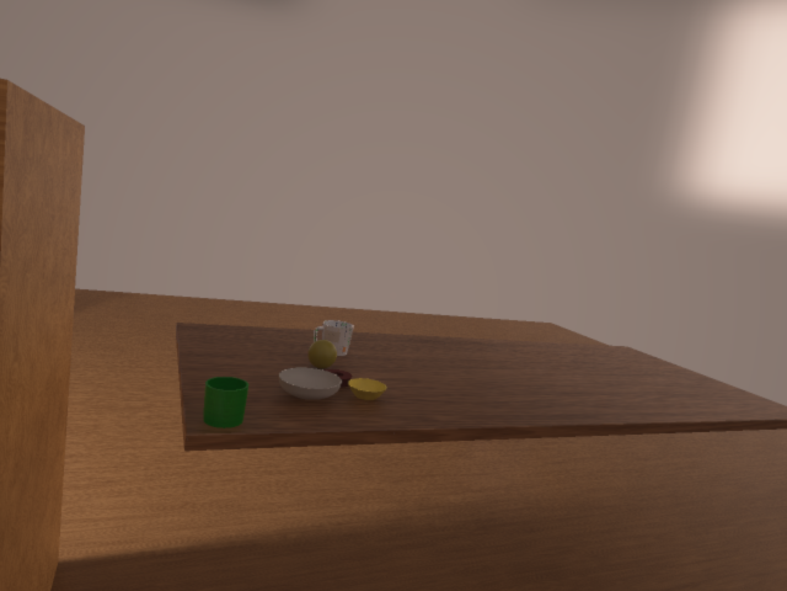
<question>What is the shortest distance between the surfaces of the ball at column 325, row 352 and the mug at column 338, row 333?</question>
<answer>3.4 inches</answer>
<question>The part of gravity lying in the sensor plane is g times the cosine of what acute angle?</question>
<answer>9 deg</answer>
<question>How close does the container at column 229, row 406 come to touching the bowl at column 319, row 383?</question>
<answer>4.8 inches</answer>
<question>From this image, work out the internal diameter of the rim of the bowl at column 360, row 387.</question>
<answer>3.2 inches</answer>
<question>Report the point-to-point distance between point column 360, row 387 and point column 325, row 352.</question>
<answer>5.6 inches</answer>
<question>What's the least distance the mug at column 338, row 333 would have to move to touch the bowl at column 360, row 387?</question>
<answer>9.8 inches</answer>
